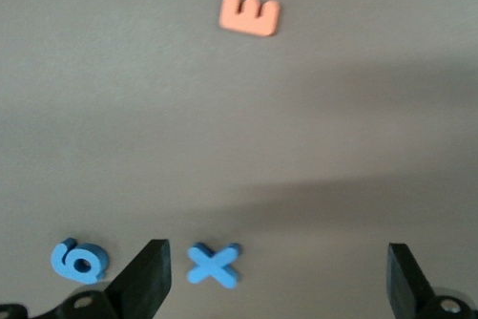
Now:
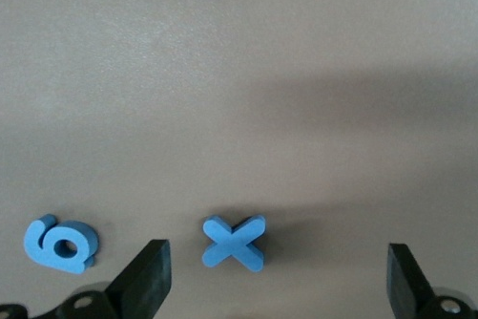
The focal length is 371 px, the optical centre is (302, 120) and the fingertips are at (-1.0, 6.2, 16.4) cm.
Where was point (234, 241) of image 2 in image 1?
[212, 264]
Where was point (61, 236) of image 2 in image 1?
[79, 256]
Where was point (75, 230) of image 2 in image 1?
[90, 252]
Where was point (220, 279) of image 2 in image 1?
[201, 293]
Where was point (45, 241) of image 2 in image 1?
[67, 259]
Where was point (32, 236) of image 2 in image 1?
[57, 255]
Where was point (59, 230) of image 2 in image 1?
[77, 251]
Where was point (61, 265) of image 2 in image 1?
[79, 278]
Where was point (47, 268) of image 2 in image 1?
[68, 280]
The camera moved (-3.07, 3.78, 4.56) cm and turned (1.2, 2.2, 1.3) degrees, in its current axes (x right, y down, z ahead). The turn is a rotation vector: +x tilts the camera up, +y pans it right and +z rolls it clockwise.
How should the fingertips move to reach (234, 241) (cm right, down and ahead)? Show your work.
Same point in image 1: (212, 264)
Lens distortion: small
With the camera's turn undone = (212, 264) rotated by (-1.2, -2.2, -1.3) degrees = (199, 277)
Disparity in y = 277 - 241 = 36 px
Pixels from centre = 277 - 120 = 157 px
Depth = (focal length × move down - pixels from centre × move ahead) / disparity = (371 × 3.78 - 157 × 4.56) / 36 = (1402.38 - 715.92) / 36 = 686.46 / 36 = 19.1 cm
Right of the camera = (x - centre x) × depth / focal length = (234 - 302) × 19.1 / 371 = -3.5 cm
Down from the camera = (y - centre y) × depth / focal length = (241 - 120) × 19.1 / 371 = 6.2 cm
Offset = (right, down, depth) - fingertips = (-3.5, 6.2, 19.1) - (-1.0, 6.2, 16.4) = (-2.5, 0.0, 2.7) cm
Between the fingers? no
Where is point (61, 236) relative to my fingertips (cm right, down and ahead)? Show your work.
Same point in image 1: (79, 256)
Lens distortion: small
With the camera's turn undone = (79, 256) rotated by (-1.2, -2.2, -1.3) degrees = (61, 274)
Disparity in y = 274 - 236 = 38 px
Pixels from centre = 274 - 120 = 154 px
Depth = (focal length × move down - pixels from centre × move ahead) / disparity = (371 × 3.78 - 154 × 4.56) / 38 = (1402.38 - 702.24) / 38 = 700.14 / 38 = 18.4 cm
Right of the camera ≈ -12.1 cm
Down from the camera ≈ 5.8 cm
Offset = (right, down, depth) - fingertips = (-12.1, 5.8, 18.4) - (-1.0, 6.2, 16.4) = (-11.1, -0.4, 2.0) cm
Between the fingers? no
